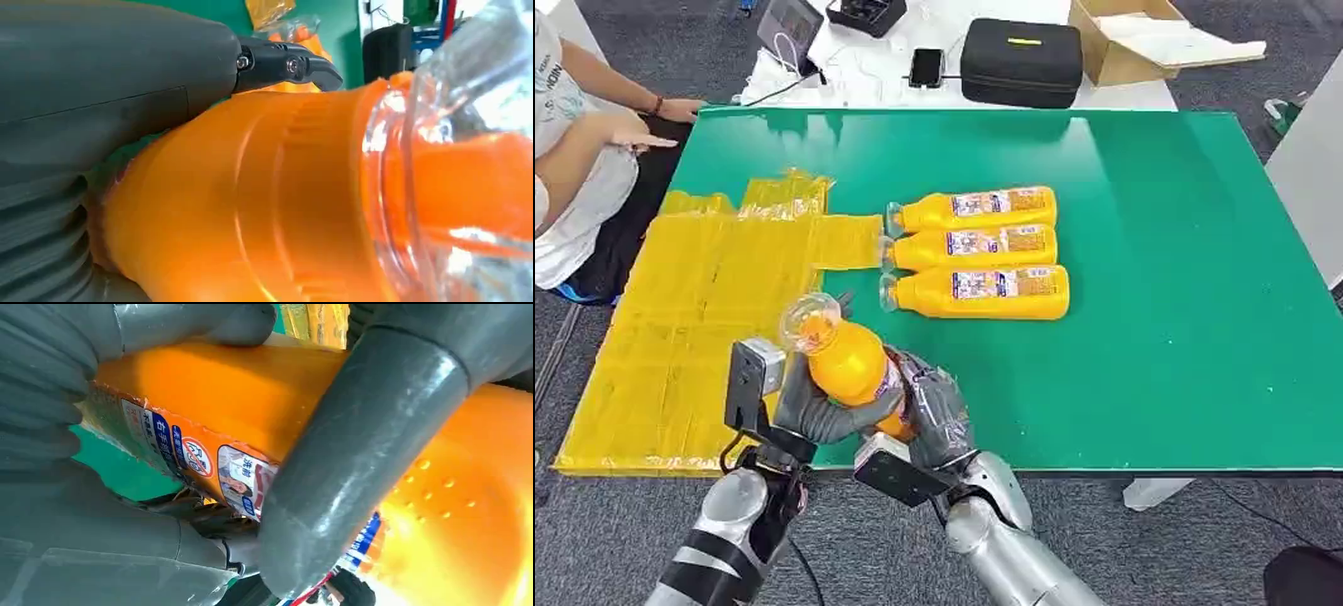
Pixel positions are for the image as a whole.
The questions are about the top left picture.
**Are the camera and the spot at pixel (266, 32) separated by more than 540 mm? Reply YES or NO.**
NO

